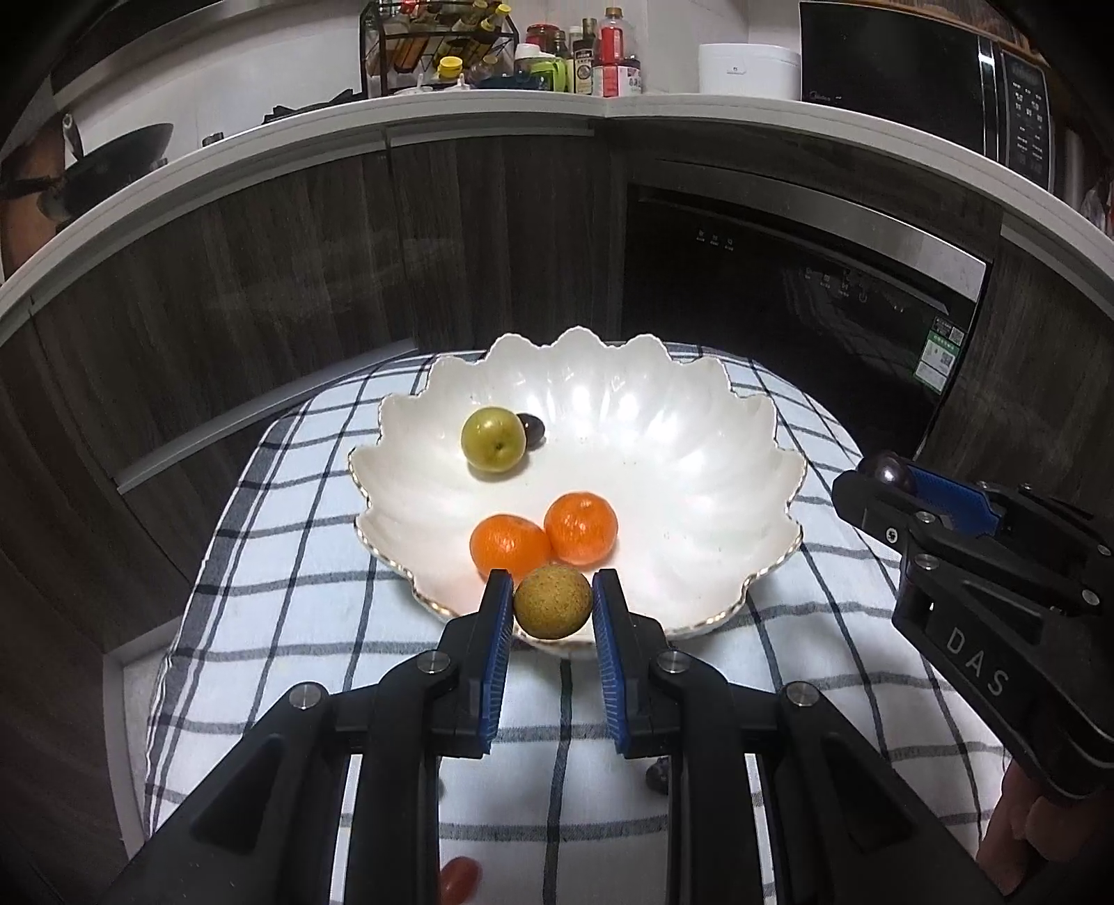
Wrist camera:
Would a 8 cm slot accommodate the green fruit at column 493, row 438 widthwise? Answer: Yes
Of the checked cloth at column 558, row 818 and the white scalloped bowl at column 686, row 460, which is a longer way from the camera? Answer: white scalloped bowl
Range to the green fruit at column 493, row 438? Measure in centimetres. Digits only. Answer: 29.8
